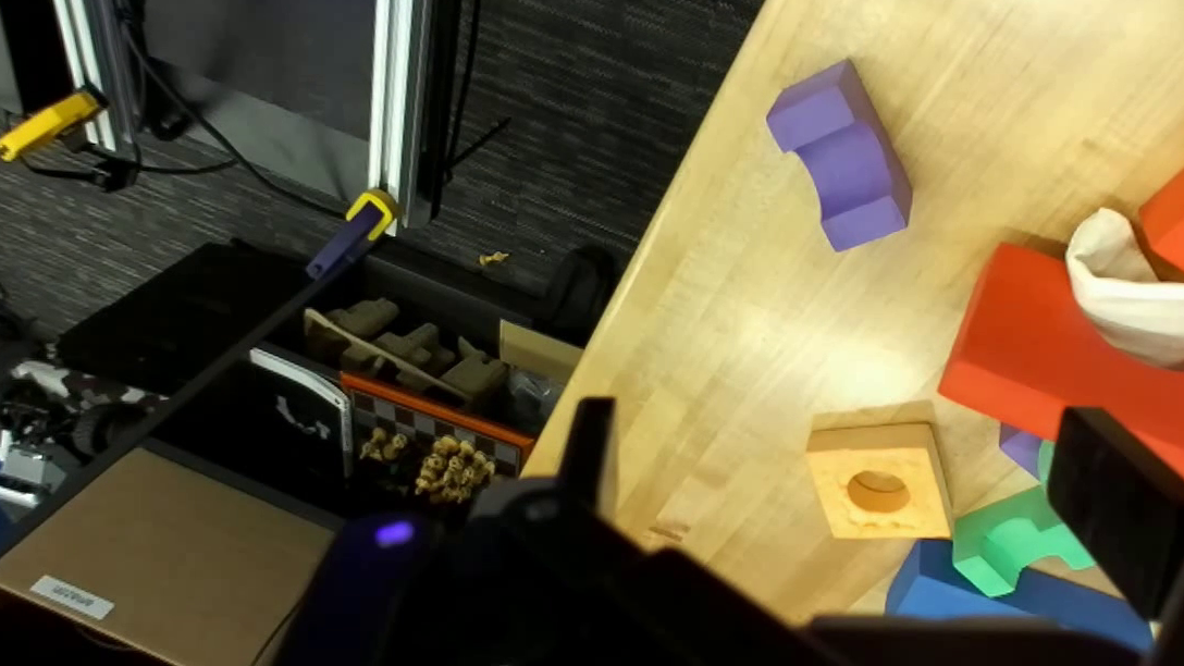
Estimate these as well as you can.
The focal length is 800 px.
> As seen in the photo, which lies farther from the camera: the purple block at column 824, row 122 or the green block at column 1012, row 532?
Farther: the green block
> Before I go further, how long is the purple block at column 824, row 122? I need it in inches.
3.2 in or so.
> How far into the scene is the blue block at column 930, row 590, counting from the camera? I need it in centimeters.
The depth is 52.4 cm.
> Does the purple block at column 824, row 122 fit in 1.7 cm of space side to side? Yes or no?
no
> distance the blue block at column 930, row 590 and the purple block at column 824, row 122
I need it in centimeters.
Around 32.6 cm.
